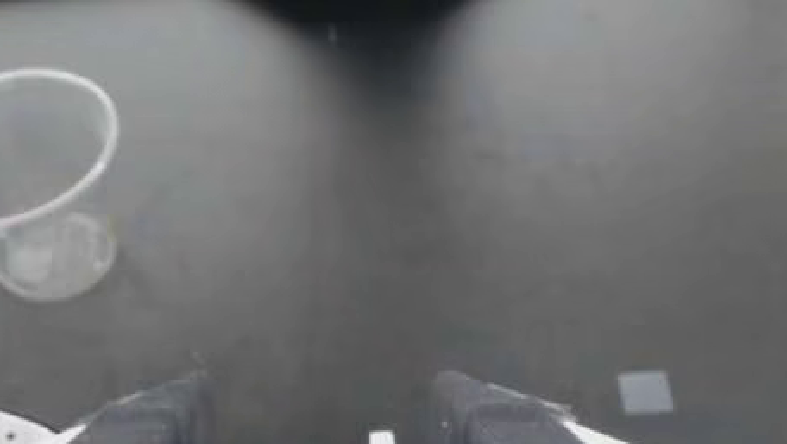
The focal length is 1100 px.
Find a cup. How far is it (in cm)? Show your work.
Position in the image: (18, 180)
Edges: (2, 286), (8, 72)
Apparent size = sqrt((8 - 2)^2 + (286 - 72)^2) = 214 px
Real size: about 9.1 cm
Depth = focal length * real size / apparent size = 1100 * 9.1 / 214 = 46.8 cm
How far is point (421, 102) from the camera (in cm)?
53.1
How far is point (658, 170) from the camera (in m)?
0.493
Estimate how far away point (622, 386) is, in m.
0.430
